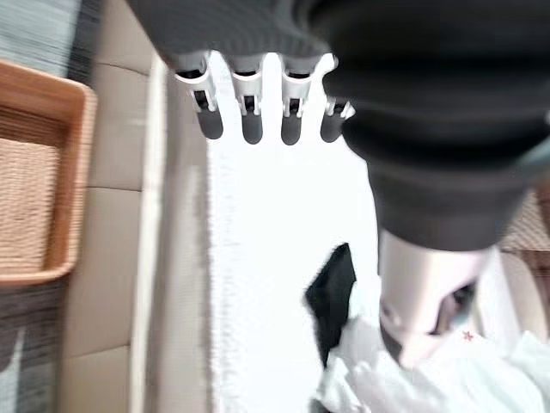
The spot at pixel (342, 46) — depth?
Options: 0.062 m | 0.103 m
0.062 m
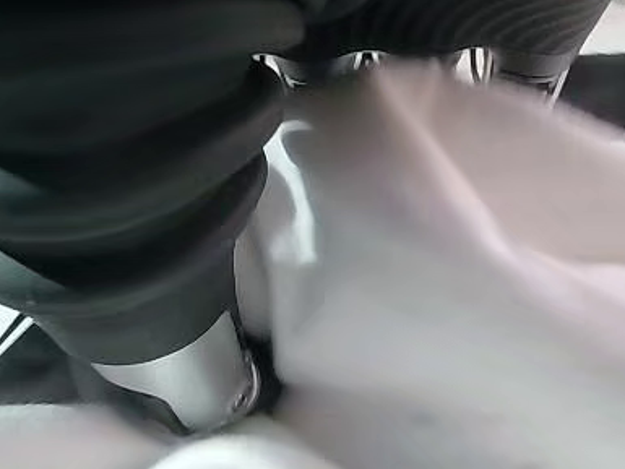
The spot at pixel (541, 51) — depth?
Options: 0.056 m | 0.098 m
0.098 m
